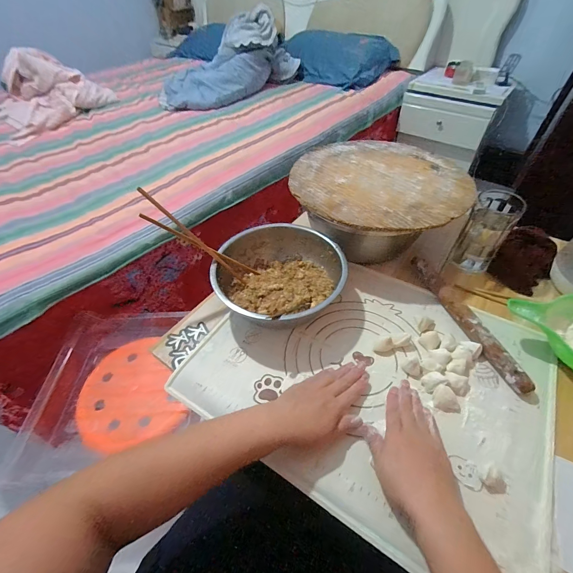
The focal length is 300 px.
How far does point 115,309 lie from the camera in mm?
806

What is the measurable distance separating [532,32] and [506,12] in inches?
6.39

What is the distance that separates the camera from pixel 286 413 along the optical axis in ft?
1.164

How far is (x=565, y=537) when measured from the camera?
32.4cm

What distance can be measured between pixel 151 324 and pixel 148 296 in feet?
0.290

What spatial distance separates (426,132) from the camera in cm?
158.9

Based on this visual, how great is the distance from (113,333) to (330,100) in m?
1.373

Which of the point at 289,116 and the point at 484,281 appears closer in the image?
the point at 484,281

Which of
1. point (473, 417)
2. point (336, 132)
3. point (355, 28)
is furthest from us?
point (355, 28)

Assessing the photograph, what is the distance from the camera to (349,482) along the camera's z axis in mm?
365

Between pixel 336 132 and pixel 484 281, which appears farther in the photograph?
pixel 336 132

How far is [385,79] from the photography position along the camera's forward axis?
1589 mm

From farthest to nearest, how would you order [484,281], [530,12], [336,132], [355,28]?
[355,28], [530,12], [336,132], [484,281]

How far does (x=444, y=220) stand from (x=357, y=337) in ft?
0.817

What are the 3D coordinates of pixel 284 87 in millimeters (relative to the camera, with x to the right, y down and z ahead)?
(-9, -1079, 1603)

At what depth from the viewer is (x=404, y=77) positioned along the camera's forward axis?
1610mm

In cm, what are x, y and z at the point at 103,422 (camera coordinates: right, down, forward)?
(-39.3, 29.3, 63.7)

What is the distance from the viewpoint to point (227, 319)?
536mm

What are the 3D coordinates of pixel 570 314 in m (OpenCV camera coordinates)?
(0.467, 0.045, 0.487)

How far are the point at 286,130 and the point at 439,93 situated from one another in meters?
0.913

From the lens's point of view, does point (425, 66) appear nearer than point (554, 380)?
No

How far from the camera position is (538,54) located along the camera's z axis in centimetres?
148.7

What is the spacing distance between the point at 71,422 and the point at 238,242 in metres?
0.535
